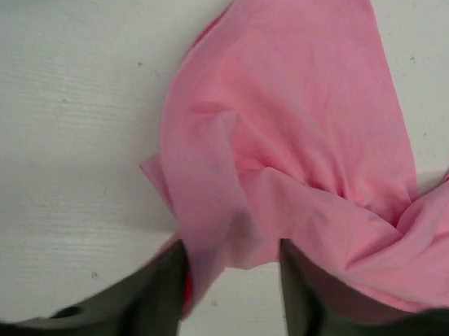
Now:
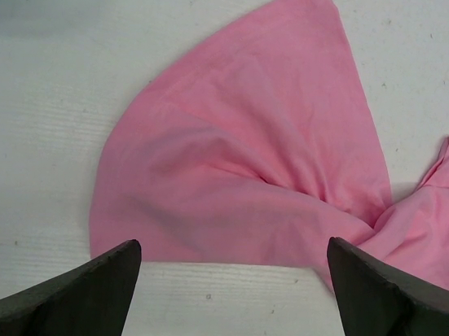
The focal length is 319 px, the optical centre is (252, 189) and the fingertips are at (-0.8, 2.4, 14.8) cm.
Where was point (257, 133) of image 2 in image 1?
[266, 120]
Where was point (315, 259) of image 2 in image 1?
[335, 263]
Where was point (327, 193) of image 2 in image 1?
[346, 187]
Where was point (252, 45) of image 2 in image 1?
[260, 17]
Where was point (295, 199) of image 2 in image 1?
[310, 197]
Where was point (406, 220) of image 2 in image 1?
[436, 215]
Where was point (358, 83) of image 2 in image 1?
[383, 58]
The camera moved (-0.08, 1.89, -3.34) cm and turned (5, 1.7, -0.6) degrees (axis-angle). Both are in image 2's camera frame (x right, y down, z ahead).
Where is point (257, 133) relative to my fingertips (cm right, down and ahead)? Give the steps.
Same point in image 1: (266, 120)
Lens distortion: small
With the camera's turn undone = (266, 120) rotated by (-5, -1.7, 0.6) degrees = (257, 149)
Parallax in y = 149 - 133 = 16 px
Pixels from centre = 149 - 189 = -40 px
Depth = (focal length * move down - pixels from centre * move ahead) / parallax = (319 * 1.89 - (-40) * (-3.34)) / 16 = (602.91 - 133.6) / 16 = 469.31 / 16 = 29.3 cm
Right of the camera = (x - centre x) * depth / focal length = (257 - 252) * 29.3 / 319 = 0.5 cm
Down from the camera = (y - centre y) * depth / focal length = (133 - 189) * 29.3 / 319 = -5.1 cm
From the fingertips = (right, down, depth) - fingertips = (0.5, -5.1, 29.3) - (-0.8, 2.4, 14.8) = (1.3, -7.5, 14.5) cm
Is that point where the fingertips would close? no
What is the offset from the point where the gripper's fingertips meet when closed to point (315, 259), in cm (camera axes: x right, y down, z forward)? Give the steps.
Same point in image 1: (335, 263)
Lens distortion: small
With the camera's turn undone = (335, 263) rotated by (-5, -1.7, 0.6) degrees = (326, 293)
Parallax in y = 293 - 259 = 34 px
Pixels from centre = 293 - 189 = 104 px
Depth = (focal length * move down - pixels from centre * move ahead) / parallax = (319 * 1.89 - 104 * (-3.34)) / 34 = (602.91 - (-347.36)) / 34 = 950.27 / 34 = 27.9 cm
Right of the camera = (x - centre x) * depth / focal length = (315 - 252) * 27.9 / 319 = 5.5 cm
Down from the camera = (y - centre y) * depth / focal length = (259 - 189) * 27.9 / 319 = 6.1 cm
From the fingertips = (right, down, depth) - fingertips = (5.5, 6.1, 27.9) - (-0.8, 2.4, 14.8) = (6.3, 3.7, 13.1) cm
Is that point where the fingertips would close? no
